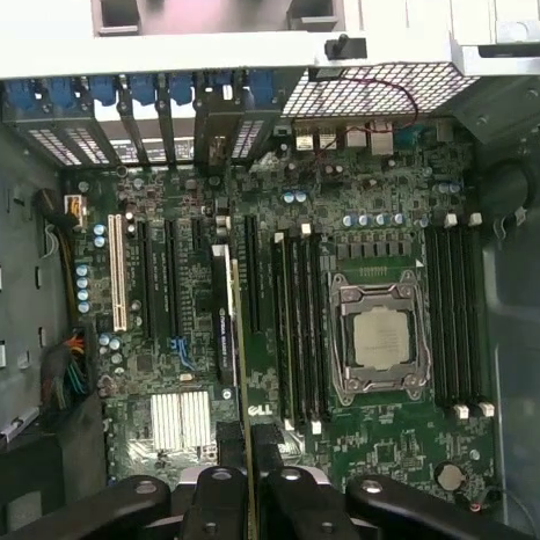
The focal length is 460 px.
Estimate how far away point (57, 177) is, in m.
0.34
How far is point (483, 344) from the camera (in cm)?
36.4
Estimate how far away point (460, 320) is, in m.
0.36
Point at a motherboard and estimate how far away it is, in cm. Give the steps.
Pixel: (293, 291)
Edges: (98, 337), (483, 310)
Span in the image = sqrt((483 - 98)^2 + (337 - 310)^2) = 386 px
True span: about 30.3 cm
Distance = focal length * true span / span in the image = 460 * 30.3 / 386 = 36.1 cm
